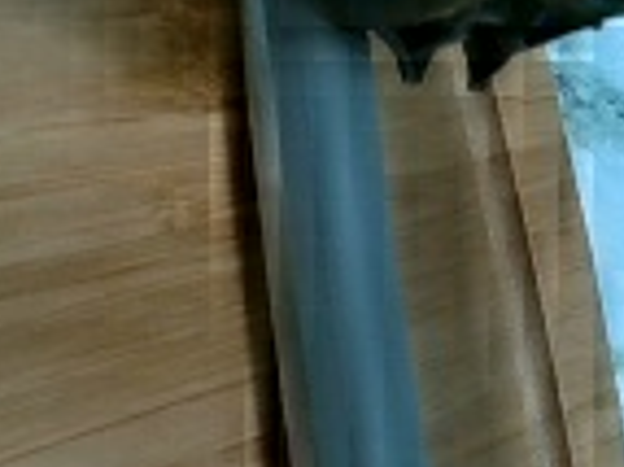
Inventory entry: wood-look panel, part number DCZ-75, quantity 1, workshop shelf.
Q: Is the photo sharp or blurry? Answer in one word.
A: Blurry
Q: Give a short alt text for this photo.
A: Blurry close-up of wooden surfaces and a blue-grey strip
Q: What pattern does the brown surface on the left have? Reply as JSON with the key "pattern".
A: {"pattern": "wood grain"}
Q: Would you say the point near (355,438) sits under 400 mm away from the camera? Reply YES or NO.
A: YES
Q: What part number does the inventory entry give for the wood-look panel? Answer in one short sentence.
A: The part number is DCZ-75.
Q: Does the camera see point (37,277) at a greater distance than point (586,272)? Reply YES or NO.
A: NO
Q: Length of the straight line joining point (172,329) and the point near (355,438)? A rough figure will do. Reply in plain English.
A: roughly 27 mm
